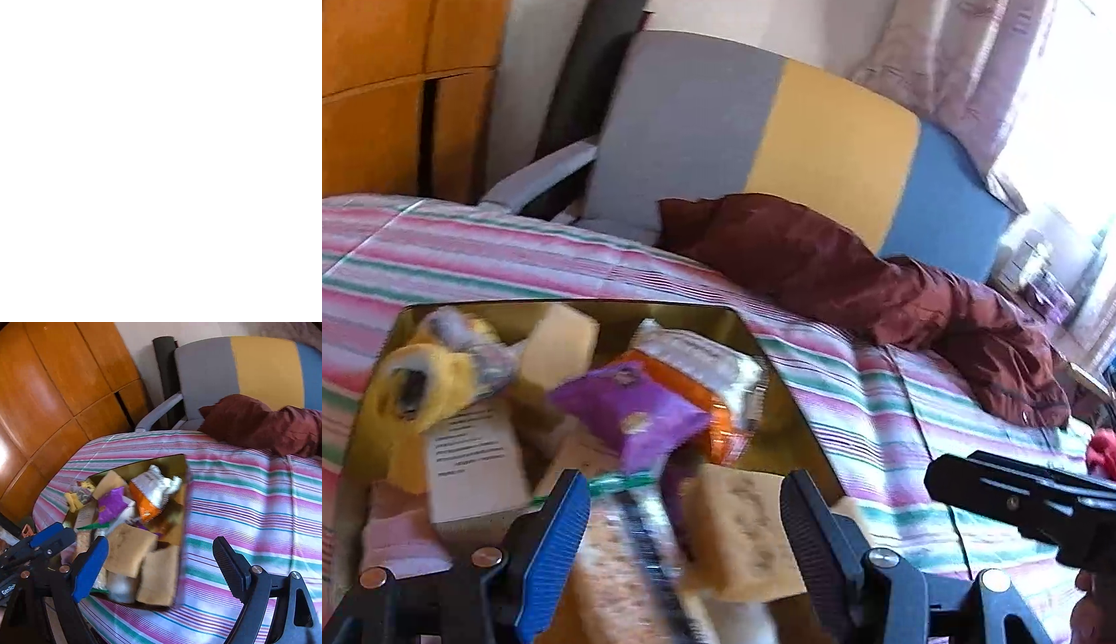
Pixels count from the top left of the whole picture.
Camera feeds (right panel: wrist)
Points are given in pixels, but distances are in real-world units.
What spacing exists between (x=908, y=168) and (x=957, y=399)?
702 mm

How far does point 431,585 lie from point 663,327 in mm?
285

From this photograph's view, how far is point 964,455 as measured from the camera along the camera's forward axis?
15.09 inches

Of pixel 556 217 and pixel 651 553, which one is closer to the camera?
pixel 651 553

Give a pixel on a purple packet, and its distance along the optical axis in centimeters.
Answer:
(628, 417), 18.2 centimeters

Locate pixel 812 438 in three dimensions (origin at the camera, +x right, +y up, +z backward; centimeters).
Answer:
(6.2, -7.5, -25.4)

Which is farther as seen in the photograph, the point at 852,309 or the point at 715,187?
the point at 715,187

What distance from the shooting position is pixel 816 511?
8.9 centimetres

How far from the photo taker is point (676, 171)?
95.3cm

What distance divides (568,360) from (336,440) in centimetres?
19.0

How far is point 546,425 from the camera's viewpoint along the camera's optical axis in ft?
0.667

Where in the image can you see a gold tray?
(764,350)

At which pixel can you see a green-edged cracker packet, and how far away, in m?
(641,596), 0.126 m

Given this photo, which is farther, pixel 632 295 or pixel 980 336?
pixel 980 336

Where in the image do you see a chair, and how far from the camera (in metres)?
(760, 125), 0.907 metres

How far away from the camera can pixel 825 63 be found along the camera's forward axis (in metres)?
1.025

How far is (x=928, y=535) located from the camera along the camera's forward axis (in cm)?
27.3

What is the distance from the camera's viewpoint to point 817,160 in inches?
36.65

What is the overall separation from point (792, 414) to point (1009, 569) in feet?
0.936

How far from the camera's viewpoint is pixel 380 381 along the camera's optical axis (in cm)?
14.9

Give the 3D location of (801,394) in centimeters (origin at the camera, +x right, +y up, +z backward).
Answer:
(7.7, -6.5, -36.4)
